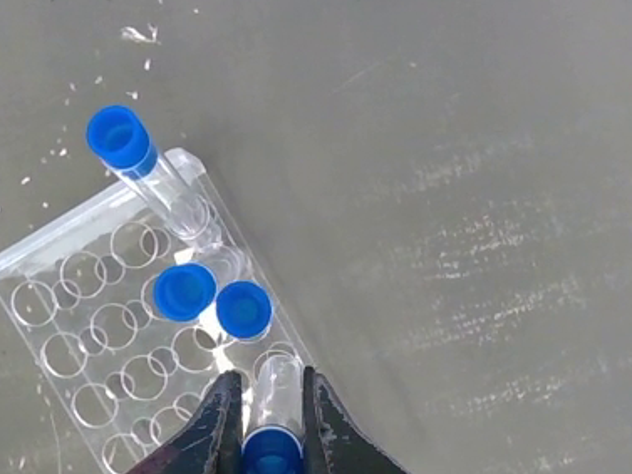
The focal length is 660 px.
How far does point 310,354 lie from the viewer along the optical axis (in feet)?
0.776

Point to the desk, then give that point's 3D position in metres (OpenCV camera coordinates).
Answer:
[562, 92], at (0.085, -0.049, 0.235)

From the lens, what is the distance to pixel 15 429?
0.780 ft

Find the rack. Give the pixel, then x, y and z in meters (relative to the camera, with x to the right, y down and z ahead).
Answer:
(82, 352), at (-0.086, 0.043, 0.237)

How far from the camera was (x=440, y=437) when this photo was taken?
0.236 metres

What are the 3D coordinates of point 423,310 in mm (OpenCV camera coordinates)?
(38, 27, 236)

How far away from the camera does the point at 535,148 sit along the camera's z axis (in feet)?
0.772

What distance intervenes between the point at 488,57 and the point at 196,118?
10.4 centimetres

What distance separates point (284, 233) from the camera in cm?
23.7

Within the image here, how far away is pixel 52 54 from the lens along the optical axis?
23.8cm

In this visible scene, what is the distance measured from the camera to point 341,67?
237mm

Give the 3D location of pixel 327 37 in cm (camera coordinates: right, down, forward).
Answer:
(0.4, -6.9, 23.7)

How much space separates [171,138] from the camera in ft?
0.779

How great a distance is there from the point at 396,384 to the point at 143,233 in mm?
106

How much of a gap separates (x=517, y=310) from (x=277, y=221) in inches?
3.59

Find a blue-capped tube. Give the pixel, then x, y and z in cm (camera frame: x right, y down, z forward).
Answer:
[272, 469], at (-0.8, 4.4, 11.9)

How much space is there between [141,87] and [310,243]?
0.082 m
